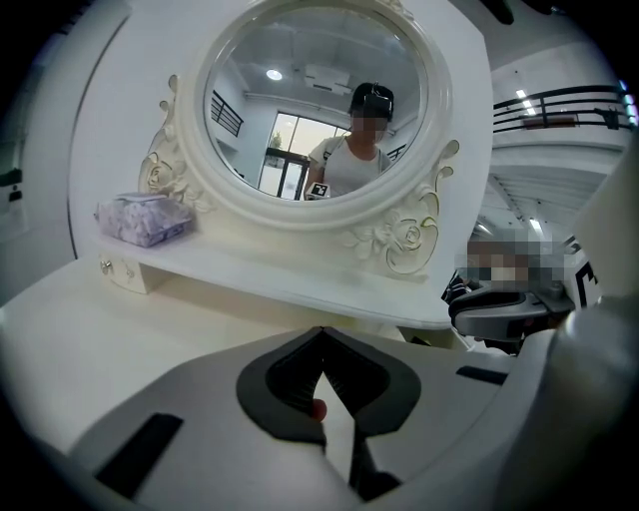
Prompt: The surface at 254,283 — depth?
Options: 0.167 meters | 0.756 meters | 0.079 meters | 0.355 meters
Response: 0.167 meters

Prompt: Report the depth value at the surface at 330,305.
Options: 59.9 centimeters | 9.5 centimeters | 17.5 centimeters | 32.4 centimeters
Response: 17.5 centimeters

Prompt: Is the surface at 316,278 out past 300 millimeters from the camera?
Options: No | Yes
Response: No

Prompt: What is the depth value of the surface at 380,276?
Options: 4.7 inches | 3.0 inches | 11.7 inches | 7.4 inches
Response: 11.7 inches

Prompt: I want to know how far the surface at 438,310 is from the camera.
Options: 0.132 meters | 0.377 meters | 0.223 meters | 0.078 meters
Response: 0.223 meters

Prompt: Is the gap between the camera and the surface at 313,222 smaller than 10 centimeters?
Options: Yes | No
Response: No

